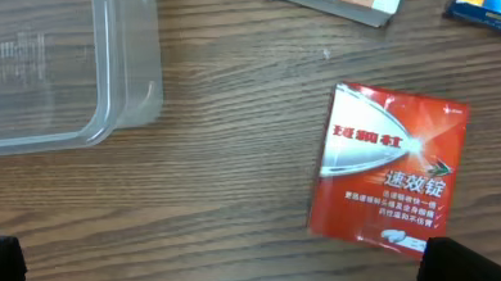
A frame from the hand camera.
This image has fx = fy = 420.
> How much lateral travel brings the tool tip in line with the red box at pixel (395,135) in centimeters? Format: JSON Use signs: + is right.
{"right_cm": 9.6}
